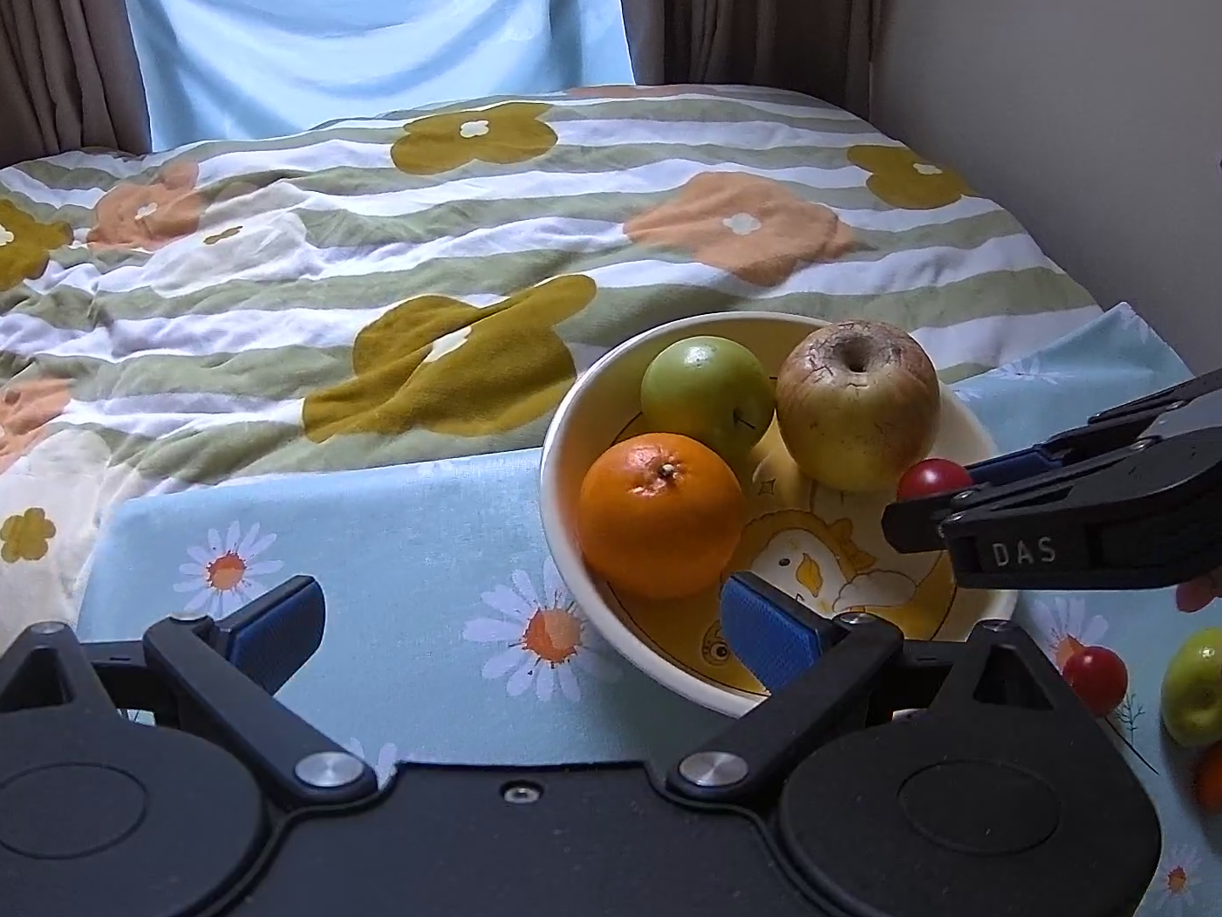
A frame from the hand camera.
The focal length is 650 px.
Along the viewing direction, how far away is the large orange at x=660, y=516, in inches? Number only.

8.3

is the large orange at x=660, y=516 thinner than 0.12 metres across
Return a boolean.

True

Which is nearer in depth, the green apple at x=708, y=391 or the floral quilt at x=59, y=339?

green apple

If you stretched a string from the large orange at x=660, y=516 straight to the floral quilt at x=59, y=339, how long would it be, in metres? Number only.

0.902

